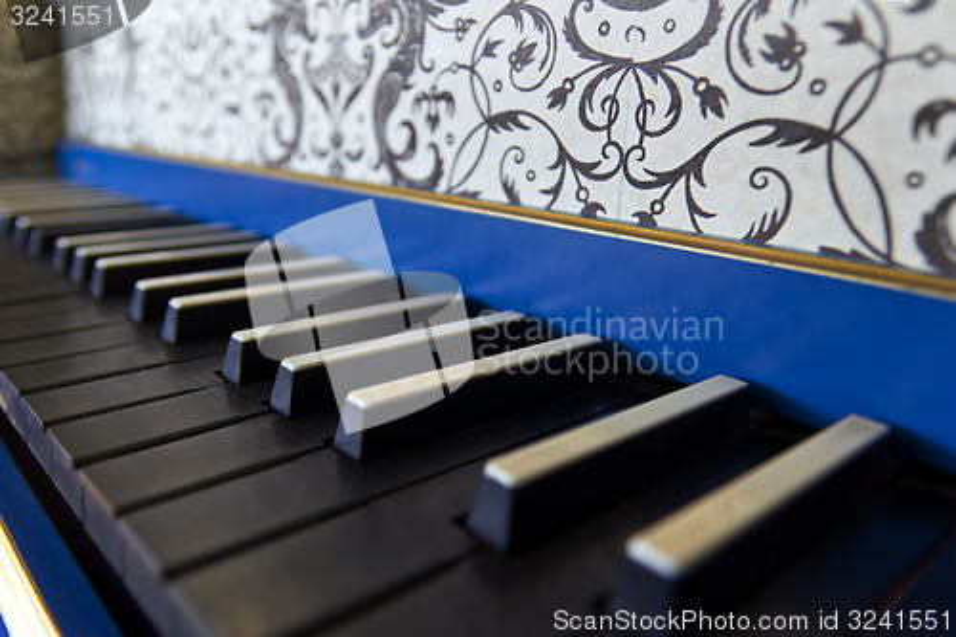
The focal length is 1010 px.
> Compare pixel (362, 358) with the black key at (335, 479): which one is closer to the camera?
the black key at (335, 479)
> Depth estimate for pixel (423, 536), please.
approximately 16.7 centimeters
> Measure the straight-line distance from pixel (811, 383) to the black key at (335, 479).
approximately 9.7 centimeters
> How far into the scene is pixel (345, 525), counting from the camera?
approximately 16.9 centimeters
> Estimate how far from the lens pixel (811, 383) is.
approximately 20.4 centimeters
